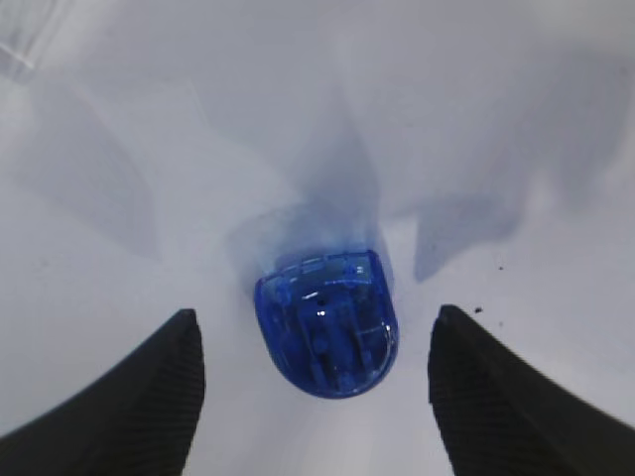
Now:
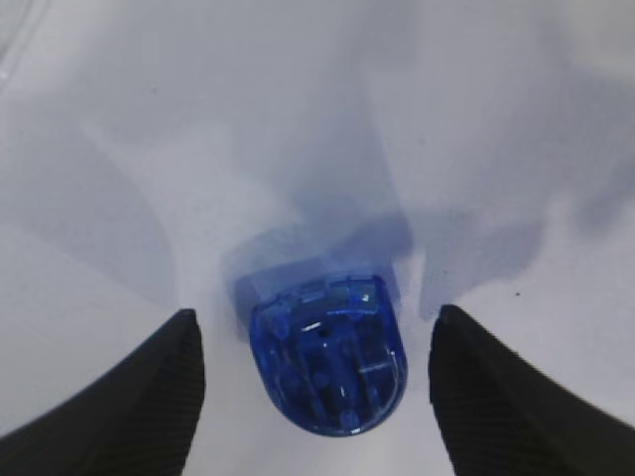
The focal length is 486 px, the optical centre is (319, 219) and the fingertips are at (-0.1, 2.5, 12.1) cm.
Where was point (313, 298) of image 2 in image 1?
[313, 269]
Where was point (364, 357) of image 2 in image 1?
[359, 323]
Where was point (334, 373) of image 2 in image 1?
[332, 339]
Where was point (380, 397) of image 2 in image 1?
[374, 361]
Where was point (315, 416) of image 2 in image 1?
[314, 379]
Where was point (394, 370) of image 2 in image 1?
[386, 335]
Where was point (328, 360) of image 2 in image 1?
[327, 327]
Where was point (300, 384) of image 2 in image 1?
[301, 349]
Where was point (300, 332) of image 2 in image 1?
[300, 300]
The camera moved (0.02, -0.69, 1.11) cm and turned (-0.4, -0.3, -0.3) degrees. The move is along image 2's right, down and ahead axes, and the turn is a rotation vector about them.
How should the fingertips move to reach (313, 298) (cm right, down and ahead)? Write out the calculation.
Same point in image 1: (313, 269)
Lens distortion: small
With the camera's turn undone = (313, 269) rotated by (0.4, 0.3, 0.3) degrees = (315, 266)
Disparity in y = 266 - 298 = -32 px
Pixels from centre = 266 - 219 = 47 px
Depth = (focal length * move down - pixels from centre * move ahead) / disparity = (486 * (-0.69) - 47 * 1.11) / (-32) = (-335.34 - 52.17) / (-32) = -387.51 / (-32) = 12.1 cm
Right of the camera = (x - centre x) * depth / focal length = (313 - 319) * 12.1 / 486 = -0.1 cm
Down from the camera = (y - centre y) * depth / focal length = (298 - 219) * 12.1 / 486 = 2.0 cm
Offset = (right, down, depth) - fingertips = (-0.1, 2.0, 12.1) - (-0.1, 2.5, 12.1) = (0.0, -0.5, 0.0) cm
Between the fingers? yes
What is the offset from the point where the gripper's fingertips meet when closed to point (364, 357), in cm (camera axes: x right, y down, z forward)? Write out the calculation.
Same point in image 1: (359, 323)
Lens distortion: small
With the camera's turn undone = (359, 323) rotated by (0.4, 0.3, 0.3) degrees = (361, 320)
Disparity in y = 320 - 357 = -37 px
Pixels from centre = 320 - 219 = 101 px
Depth = (focal length * move down - pixels from centre * move ahead) / disparity = (486 * (-0.69) - 101 * 1.11) / (-37) = (-335.34 - 112.11) / (-37) = -447.45 / (-37) = 12.1 cm
Right of the camera = (x - centre x) * depth / focal length = (364 - 319) * 12.1 / 486 = 1.1 cm
Down from the camera = (y - centre y) * depth / focal length = (357 - 219) * 12.1 / 486 = 3.4 cm
Offset = (right, down, depth) - fingertips = (1.1, 3.4, 12.1) - (-0.1, 2.5, 12.1) = (1.2, 0.9, 0.0) cm
Between the fingers? yes
